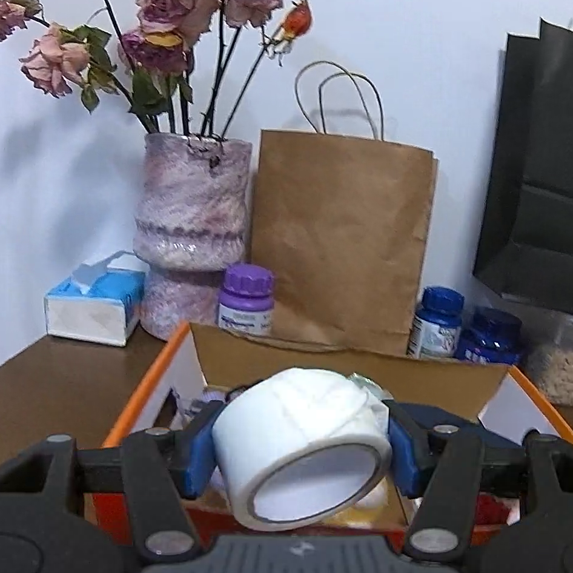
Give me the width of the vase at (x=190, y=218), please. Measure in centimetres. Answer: ~12.1cm
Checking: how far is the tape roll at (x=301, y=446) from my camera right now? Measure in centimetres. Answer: ~10.6cm
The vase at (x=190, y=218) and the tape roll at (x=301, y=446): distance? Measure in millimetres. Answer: ~394mm
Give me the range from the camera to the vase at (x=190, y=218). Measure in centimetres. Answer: ~46.2cm
